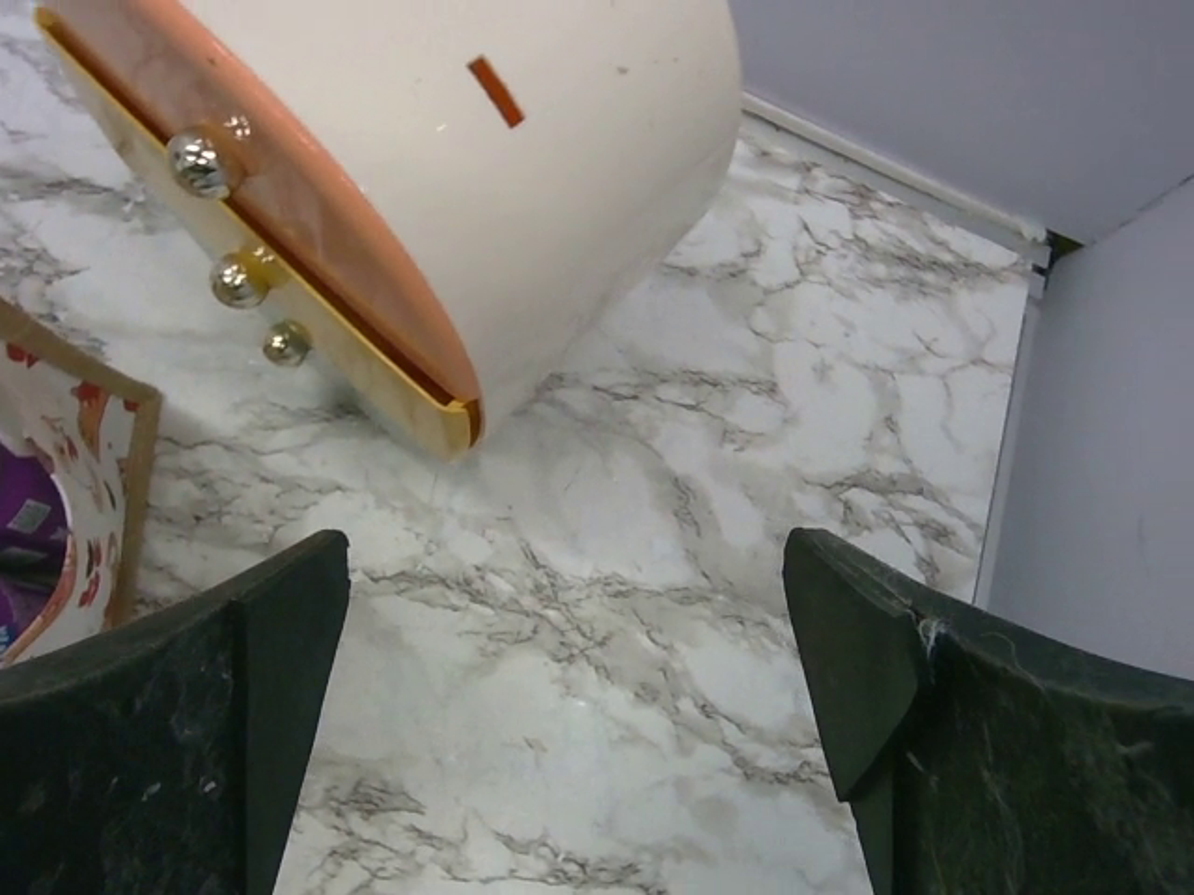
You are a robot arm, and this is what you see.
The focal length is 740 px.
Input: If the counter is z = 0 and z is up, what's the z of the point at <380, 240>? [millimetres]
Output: 236 mm
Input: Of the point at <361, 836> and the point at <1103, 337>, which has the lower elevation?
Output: The point at <361, 836>
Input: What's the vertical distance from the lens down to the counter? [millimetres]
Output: 436 mm
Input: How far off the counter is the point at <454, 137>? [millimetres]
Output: 241 mm
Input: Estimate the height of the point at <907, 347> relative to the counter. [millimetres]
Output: 0 mm
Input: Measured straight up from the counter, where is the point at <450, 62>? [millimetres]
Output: 247 mm
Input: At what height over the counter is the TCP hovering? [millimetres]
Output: 289 mm
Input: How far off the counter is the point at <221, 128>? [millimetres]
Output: 222 mm
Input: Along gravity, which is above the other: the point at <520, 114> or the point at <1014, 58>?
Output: The point at <520, 114>
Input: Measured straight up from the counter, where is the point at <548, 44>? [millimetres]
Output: 241 mm
